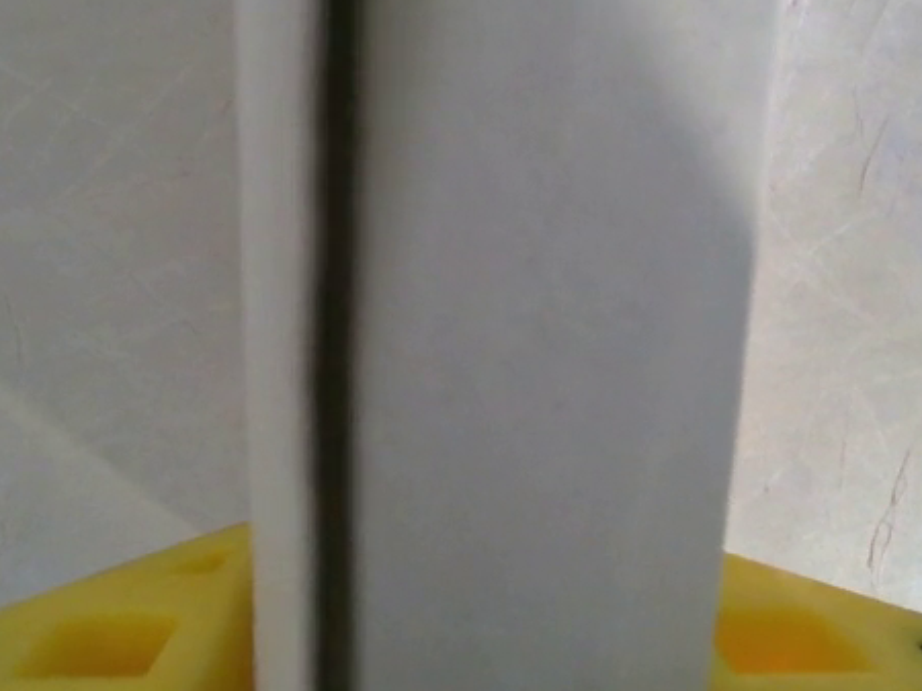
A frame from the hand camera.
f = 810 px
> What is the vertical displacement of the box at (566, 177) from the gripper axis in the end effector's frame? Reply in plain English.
Approximately 55 mm up.
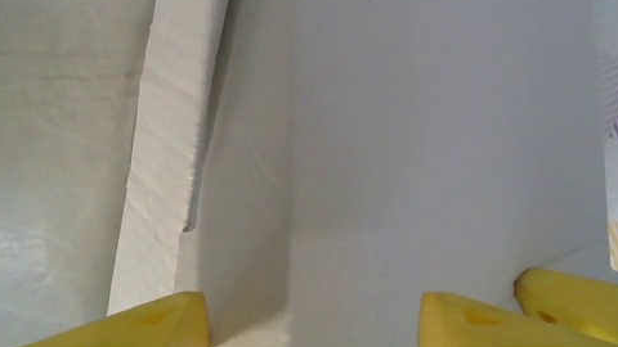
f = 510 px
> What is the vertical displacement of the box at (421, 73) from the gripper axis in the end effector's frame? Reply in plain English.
Approximately 28 mm up.
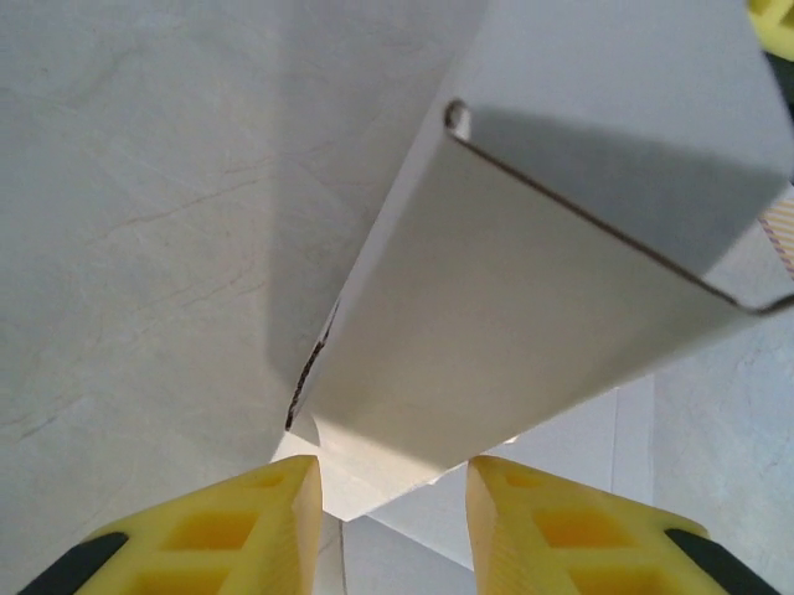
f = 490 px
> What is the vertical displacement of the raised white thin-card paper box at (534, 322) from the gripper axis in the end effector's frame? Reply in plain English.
Approximately 46 mm up.
